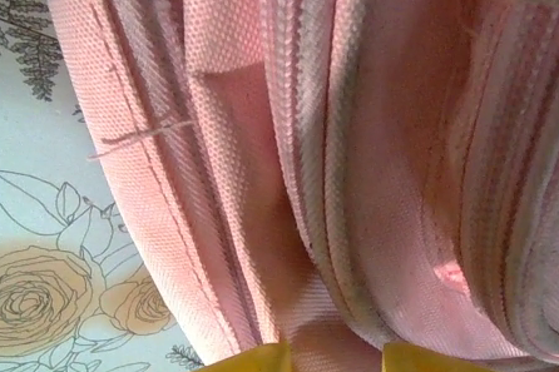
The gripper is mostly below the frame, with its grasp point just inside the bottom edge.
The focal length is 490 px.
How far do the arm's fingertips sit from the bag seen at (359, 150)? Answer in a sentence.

The bag seen at (359, 150) sits 4.2 cm from the gripper's fingertips.

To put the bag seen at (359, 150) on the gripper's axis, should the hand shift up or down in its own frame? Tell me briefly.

It's up.

